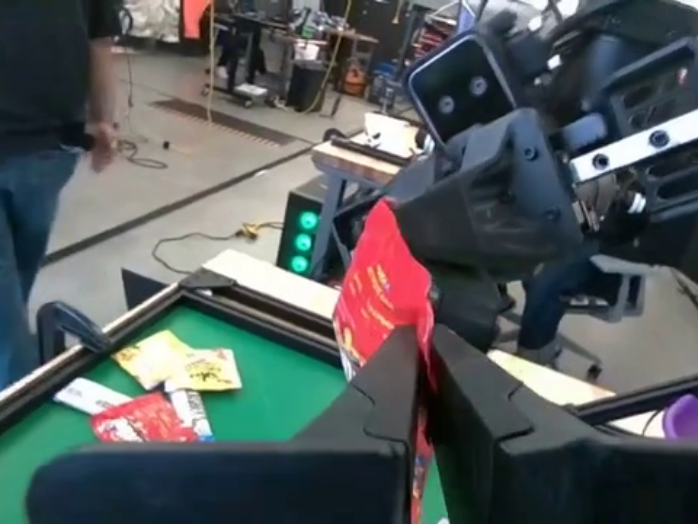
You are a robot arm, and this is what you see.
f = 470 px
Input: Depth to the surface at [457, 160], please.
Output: 19.6cm
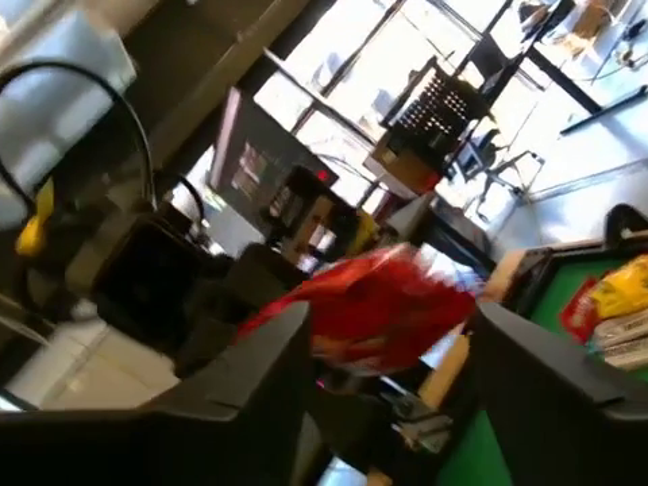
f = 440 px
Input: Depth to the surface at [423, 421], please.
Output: 63.4cm
